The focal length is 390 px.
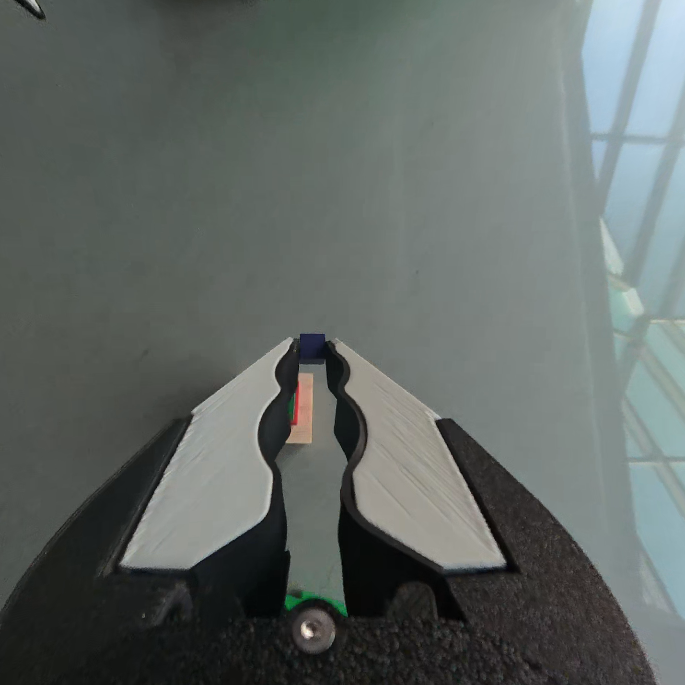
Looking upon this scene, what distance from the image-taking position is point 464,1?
44.7 centimetres

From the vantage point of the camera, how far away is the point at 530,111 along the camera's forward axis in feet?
1.39

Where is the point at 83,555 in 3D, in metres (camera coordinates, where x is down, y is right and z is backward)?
(0.036, -0.043, -0.058)

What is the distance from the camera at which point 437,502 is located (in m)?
0.07

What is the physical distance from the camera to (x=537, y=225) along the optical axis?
0.39m

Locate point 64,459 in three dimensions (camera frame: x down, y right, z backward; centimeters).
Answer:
(9.5, -22.0, -28.2)

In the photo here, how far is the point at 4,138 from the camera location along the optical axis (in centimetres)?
34.1

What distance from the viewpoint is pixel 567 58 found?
0.45 m

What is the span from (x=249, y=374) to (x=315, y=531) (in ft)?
0.76

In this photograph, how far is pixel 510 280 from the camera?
0.38 meters

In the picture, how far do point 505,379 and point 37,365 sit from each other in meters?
0.40

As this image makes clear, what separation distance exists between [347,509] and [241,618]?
0.087 ft

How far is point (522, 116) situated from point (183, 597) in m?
0.49

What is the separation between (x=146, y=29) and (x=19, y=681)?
1.646 ft

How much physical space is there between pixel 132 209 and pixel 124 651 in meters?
0.37

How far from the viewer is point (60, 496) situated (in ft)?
0.90

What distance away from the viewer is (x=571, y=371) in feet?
1.18

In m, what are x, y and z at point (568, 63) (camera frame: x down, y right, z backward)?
(-0.279, 0.228, -0.445)
